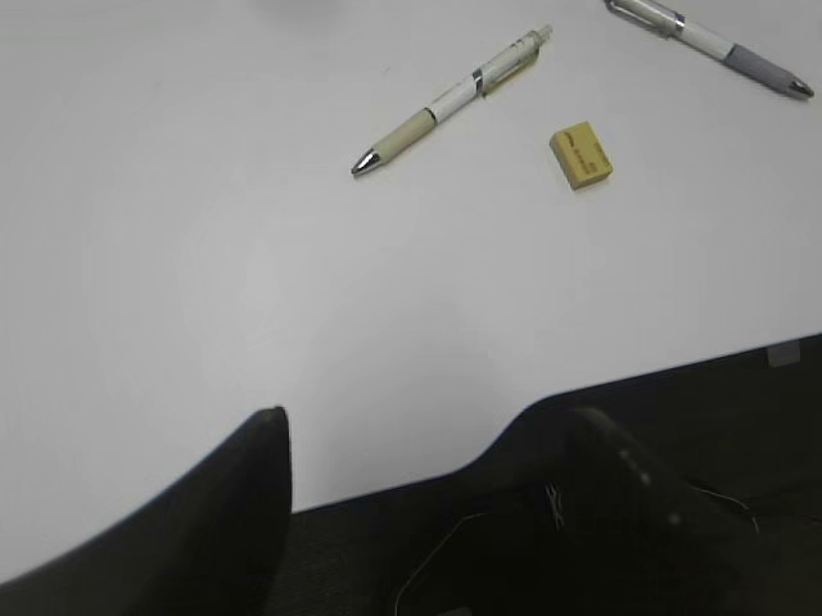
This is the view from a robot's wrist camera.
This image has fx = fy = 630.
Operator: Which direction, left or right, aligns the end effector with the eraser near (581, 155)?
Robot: right
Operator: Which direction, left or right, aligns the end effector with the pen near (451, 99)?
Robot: right
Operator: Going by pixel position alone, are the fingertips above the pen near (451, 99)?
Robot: no
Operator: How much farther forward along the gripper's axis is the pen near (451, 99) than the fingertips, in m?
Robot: 0.262 metres
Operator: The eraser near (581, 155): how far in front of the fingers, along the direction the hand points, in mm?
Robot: 245 millimetres
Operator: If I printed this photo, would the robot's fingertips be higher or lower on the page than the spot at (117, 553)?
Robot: higher
